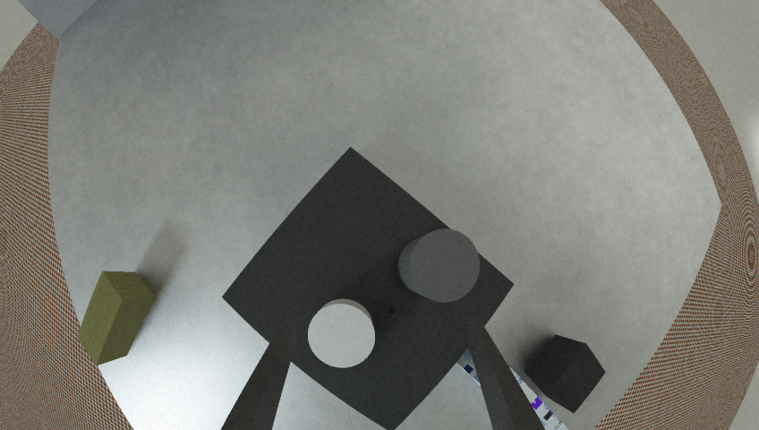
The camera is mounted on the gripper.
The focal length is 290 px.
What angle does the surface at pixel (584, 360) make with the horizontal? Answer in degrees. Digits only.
0
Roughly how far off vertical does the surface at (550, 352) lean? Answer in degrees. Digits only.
0
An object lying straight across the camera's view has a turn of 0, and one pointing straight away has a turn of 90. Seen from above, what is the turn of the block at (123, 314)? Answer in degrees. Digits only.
54
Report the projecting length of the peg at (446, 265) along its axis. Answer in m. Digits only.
0.047
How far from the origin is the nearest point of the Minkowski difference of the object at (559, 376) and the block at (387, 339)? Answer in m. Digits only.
0.076
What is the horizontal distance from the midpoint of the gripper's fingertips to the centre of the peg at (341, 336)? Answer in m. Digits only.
0.027
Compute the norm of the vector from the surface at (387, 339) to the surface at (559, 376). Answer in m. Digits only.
0.142
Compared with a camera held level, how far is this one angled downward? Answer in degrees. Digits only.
79
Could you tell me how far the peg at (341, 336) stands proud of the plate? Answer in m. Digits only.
0.026
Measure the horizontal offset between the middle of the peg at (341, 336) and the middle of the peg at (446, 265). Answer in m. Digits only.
0.072
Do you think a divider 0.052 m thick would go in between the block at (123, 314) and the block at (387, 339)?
yes
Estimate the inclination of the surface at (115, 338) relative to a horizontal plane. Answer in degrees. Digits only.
90
